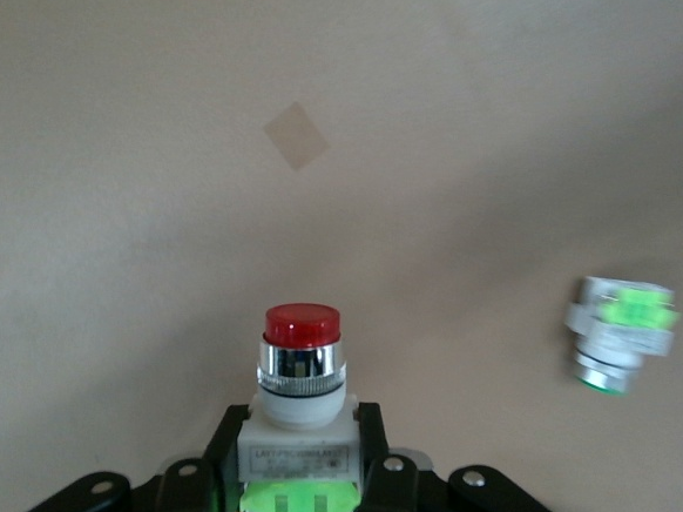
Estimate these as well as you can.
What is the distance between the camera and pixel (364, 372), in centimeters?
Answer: 28.2 cm.
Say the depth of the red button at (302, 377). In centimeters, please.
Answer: 13.7 cm.
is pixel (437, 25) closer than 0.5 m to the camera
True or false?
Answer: True.
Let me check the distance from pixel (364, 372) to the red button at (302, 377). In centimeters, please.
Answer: 15.2 cm.
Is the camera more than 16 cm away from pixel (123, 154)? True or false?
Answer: True.
